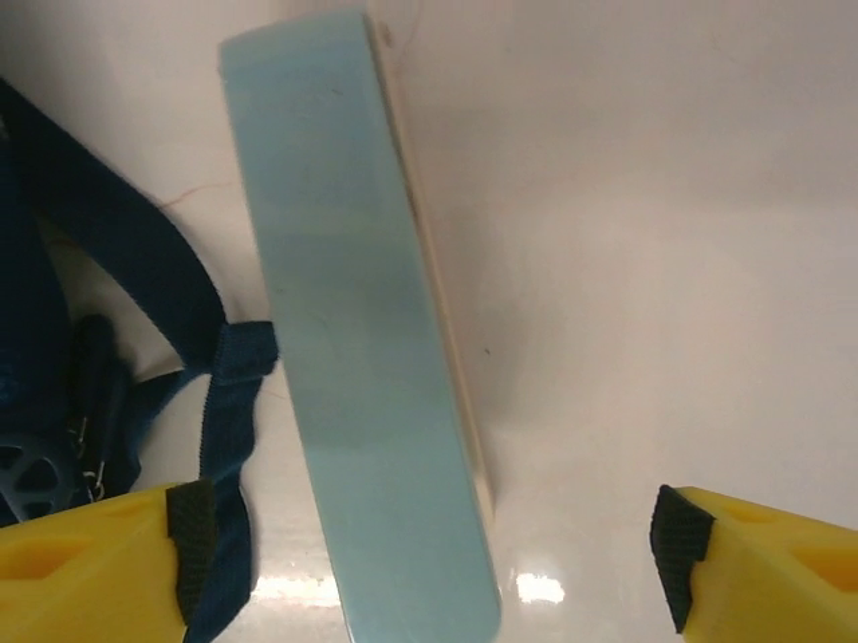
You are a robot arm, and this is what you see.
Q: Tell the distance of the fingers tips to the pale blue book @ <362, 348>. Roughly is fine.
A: 4 centimeters
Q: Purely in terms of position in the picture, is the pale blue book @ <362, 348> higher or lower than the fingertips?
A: higher
